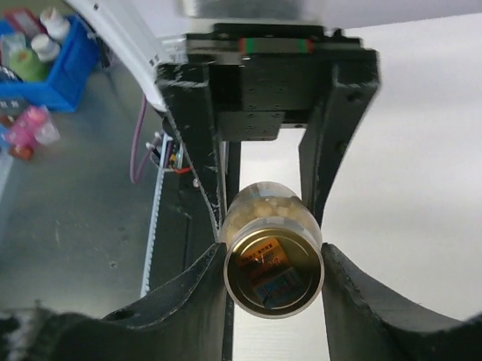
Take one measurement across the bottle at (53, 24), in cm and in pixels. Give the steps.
Actual span ≈ 4.7 cm
Edges: (47, 32), (62, 16)
Apparent span = √((62 - 47)² + (32 - 16)²) = 22 px
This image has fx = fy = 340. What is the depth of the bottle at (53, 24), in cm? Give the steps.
Distance from the camera = focal length · actual span / apparent span = 340 · 4.7 / 22 = 72.6 cm
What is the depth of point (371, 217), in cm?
55.9
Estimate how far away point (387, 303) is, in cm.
8.3
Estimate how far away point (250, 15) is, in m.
0.143
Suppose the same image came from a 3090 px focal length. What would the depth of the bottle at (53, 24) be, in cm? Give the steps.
Distance from the camera = focal length · actual span / apparent span = 3090 · 4.7 / 22 = 660.1 cm
